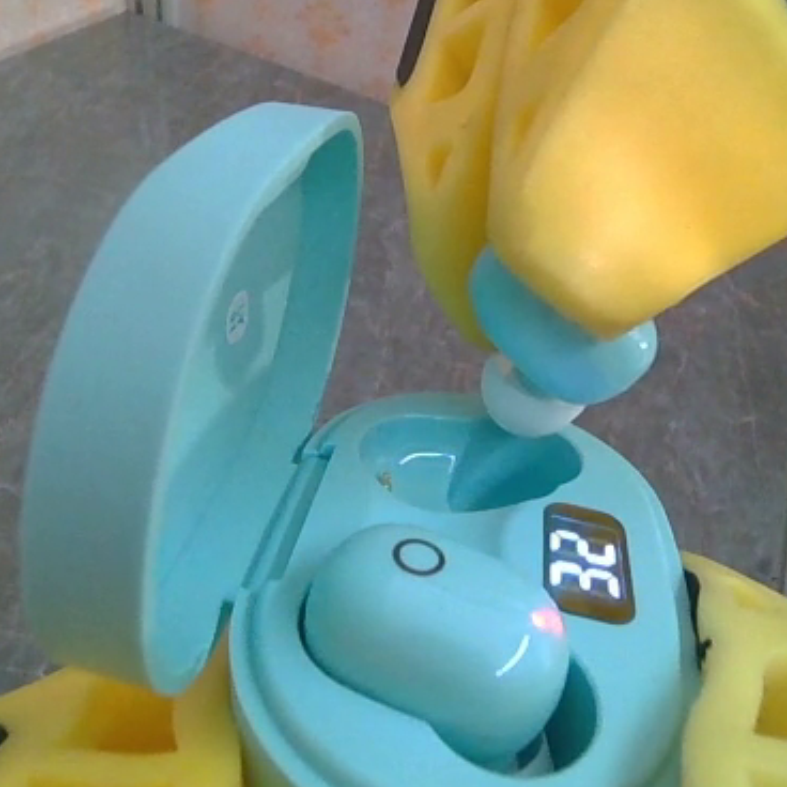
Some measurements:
[request] Tell me whether the held earbud seen at (563,371) needs to go down or up in the image to reach the charging case seen at (621,676).
[reply] Down.
[request] Direction check: does moving the seated earbud seen at (428,642) to the small display seen at (587,569) mean going left or right in the image?
[reply] Right.
[request] The charging case seen at (621,676) is fixed in place; which horizontal direction should the seated earbud seen at (428,642) be shifted to reach it?
[reply] Right.
[request] Picture-wise, does getting the seated earbud seen at (428,642) to the held earbud seen at (563,371) require moving it down or up?
[reply] Up.
[request] Looking at the empty socket seen at (437,448), would the seated earbud seen at (428,642) have to come closer to the camera or go farther from it to end up there?
[reply] Farther.
[request] For a robot that picked up the empty socket seen at (437,448), which way would it carry it to reach the held earbud seen at (563,371), left or right in the frame?
[reply] Right.
[request] would the empty socket seen at (437,448) travel farther from the camera or closer to it on its way to the charging case seen at (621,676)?
[reply] Closer.
